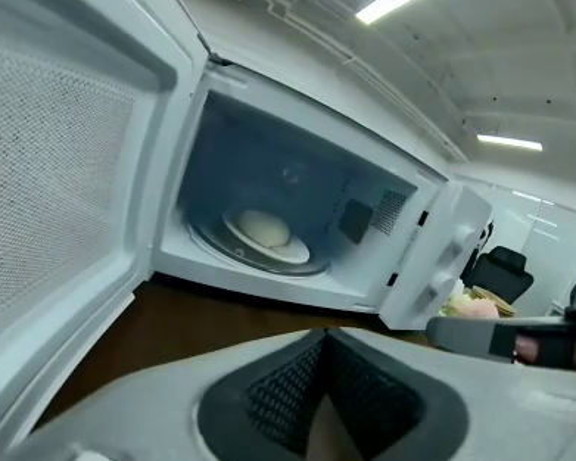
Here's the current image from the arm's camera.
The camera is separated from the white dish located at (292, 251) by 344 mm.
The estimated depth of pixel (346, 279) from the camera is 356 mm.
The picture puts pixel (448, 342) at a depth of 118 mm.
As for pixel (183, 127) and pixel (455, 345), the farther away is pixel (183, 127).
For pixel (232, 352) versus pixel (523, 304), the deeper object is pixel (523, 304).
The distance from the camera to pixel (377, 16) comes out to 1724 mm.
